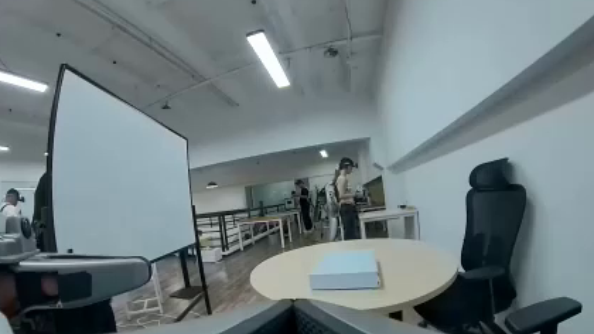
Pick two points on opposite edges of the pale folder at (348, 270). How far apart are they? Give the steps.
True size ≈ 23.3 cm
Edges: (313, 270), (378, 270)
Size in the image = 378 - 313 = 65 px
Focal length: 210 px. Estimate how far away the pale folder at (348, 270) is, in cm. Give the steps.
Distance from the camera = focal length · true size / size in the image = 210 · 23.3 / 65 = 75.3 cm
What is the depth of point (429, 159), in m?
2.040
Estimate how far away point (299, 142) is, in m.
4.171
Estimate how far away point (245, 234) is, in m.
5.680
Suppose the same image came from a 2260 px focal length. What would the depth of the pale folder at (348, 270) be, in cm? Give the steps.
Distance from the camera = focal length · true size / size in the image = 2260 · 23.3 / 65 = 810.1 cm
